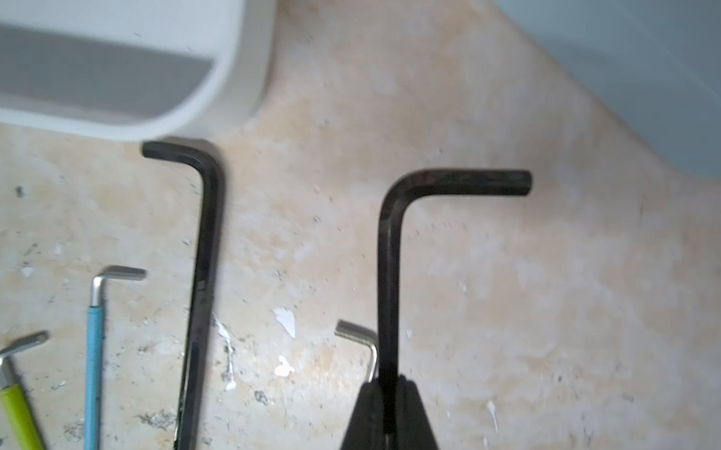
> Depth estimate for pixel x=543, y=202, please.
7.5 inches
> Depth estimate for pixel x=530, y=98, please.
7.3 inches
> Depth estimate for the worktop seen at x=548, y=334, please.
7.8 inches
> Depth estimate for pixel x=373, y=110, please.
7.5 inches
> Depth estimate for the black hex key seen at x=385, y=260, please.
3.3 inches
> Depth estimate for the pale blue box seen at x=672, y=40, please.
5.0 inches
